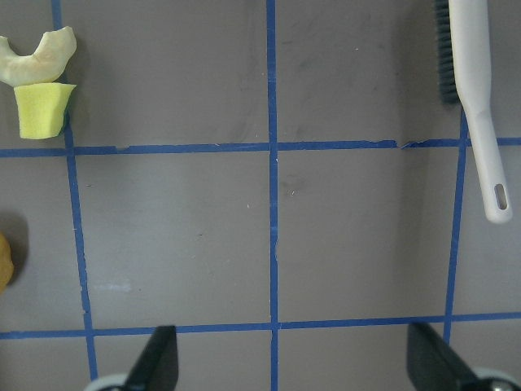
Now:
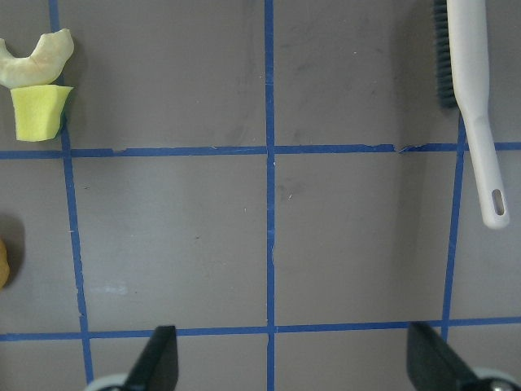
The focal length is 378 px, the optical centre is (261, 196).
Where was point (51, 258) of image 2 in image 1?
[55, 256]
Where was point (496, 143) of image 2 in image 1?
[499, 138]
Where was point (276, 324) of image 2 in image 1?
[279, 320]
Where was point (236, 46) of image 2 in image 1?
[238, 42]
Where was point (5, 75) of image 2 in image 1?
[8, 73]
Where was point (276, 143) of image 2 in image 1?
[278, 140]
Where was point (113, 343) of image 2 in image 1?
[117, 340]
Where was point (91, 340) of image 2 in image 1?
[95, 338]
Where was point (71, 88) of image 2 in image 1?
[74, 86]
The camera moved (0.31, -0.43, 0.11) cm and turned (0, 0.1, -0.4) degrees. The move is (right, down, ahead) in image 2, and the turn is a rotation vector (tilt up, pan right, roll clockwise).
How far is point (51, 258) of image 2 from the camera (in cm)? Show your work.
In image 1: (55, 256)
Lens distortion: small
Without the rotation = (55, 256) rotated by (0, -0.1, 0.4) degrees = (54, 255)
Parallax in x = 54 - 51 = 3 px, too small to triangulate
Depth by eye ~ 47.2 cm
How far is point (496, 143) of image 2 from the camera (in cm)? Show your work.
In image 1: (499, 138)
Lens distortion: small
Without the rotation = (499, 138) rotated by (0, -0.1, 0.4) degrees = (498, 140)
Parallax in y = 140 - 143 = -3 px, too small to triangulate
Depth by eye ~ 46.7 cm
